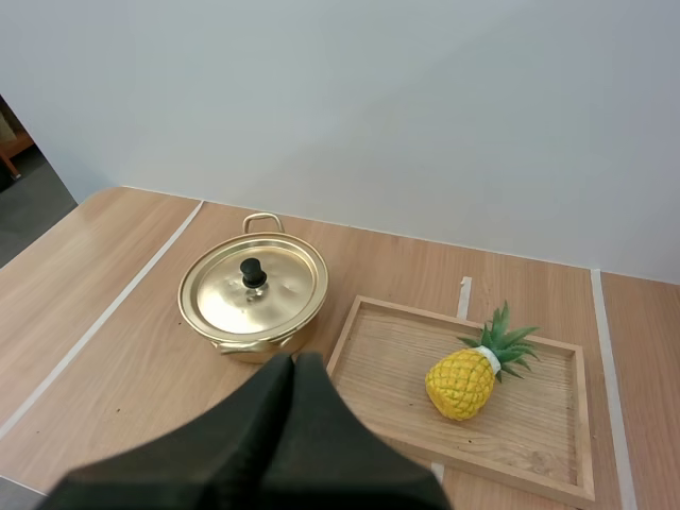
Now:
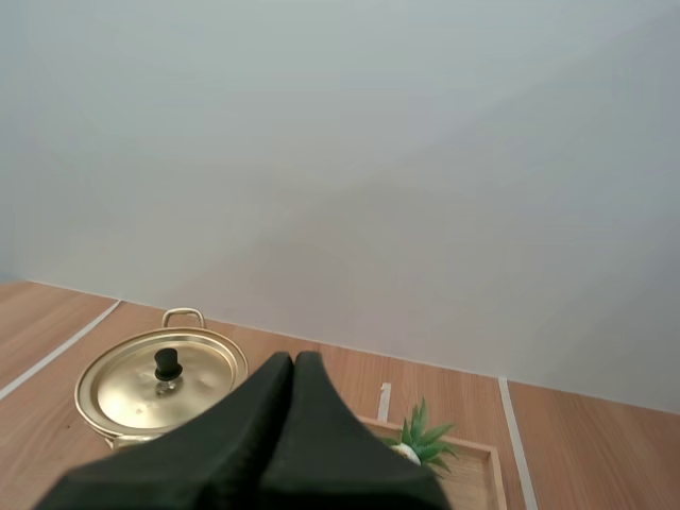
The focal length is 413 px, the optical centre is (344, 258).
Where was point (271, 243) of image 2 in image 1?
[340, 138]
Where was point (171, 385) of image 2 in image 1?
[258, 291]
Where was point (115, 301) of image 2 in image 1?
[198, 202]
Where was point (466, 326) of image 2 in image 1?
[558, 217]
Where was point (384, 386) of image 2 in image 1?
[464, 280]
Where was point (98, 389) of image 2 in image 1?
[196, 296]
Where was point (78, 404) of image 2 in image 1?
[182, 311]
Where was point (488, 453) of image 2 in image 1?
[572, 351]
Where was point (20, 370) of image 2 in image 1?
[133, 273]
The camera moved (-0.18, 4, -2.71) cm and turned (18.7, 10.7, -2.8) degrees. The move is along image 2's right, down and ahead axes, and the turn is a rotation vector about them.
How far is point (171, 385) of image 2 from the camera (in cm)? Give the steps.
Match in image 1: (258, 291)
Lens distortion: small
With the camera's turn undone = (258, 291) rotated by (-18.7, -10.7, 2.8) degrees = (156, 436)
Disparity in y = 436 - 385 = 51 px
Pixels from centre = 436 - 258 = 178 px
Depth = (focal length × move down - pixels from centre × move ahead) / disparity = (413 × 4 - 178 × (-2.71)) / 51 = (1652 - (-482.38)) / 51 = 2134.38 / 51 = 41.9 cm
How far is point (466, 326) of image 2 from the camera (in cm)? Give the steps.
Match in image 1: (558, 217)
Lens distortion: small
With the camera's turn undone = (558, 217) rotated by (-18.7, -10.7, 2.8) degrees = (470, 360)
Disparity in y = 360 - 326 = 34 px
Pixels from centre = 360 - 258 = 102 px
Depth = (focal length × move down - pixels from centre × move ahead) / disparity = (413 × 4 - 102 × (-2.71)) / 34 = (1652 - (-276.42)) / 34 = 1928.42 / 34 = 56.7 cm
